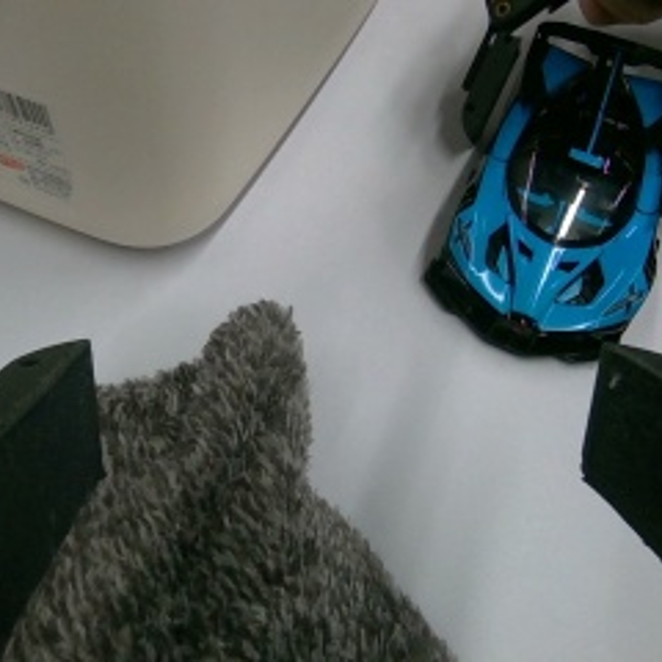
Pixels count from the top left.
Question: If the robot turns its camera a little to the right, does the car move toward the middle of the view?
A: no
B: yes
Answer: B

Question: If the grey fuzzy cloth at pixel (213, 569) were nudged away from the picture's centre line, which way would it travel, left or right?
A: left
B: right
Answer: A

